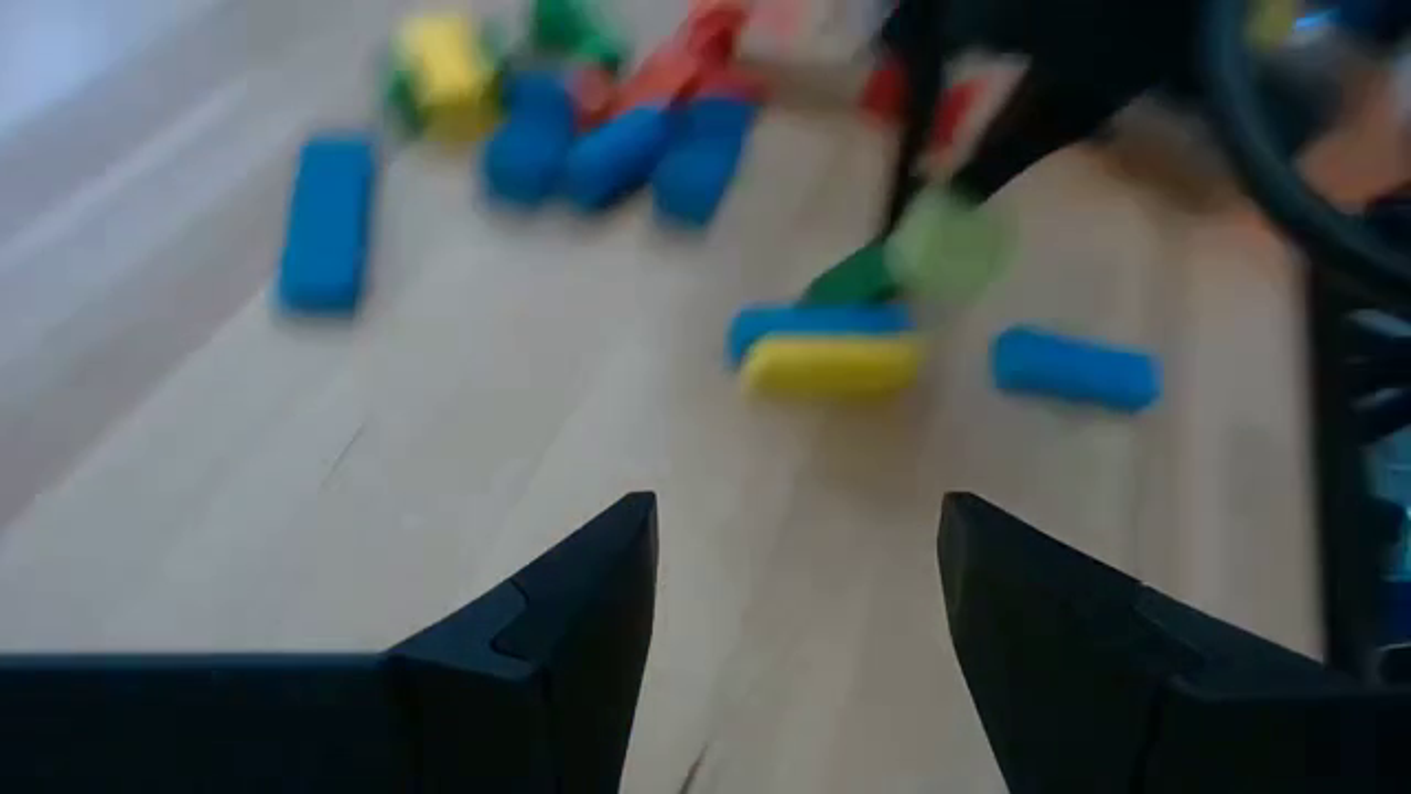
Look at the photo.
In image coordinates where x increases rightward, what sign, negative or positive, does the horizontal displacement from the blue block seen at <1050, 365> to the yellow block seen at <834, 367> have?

negative

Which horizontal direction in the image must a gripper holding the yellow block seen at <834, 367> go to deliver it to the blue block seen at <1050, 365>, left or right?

right

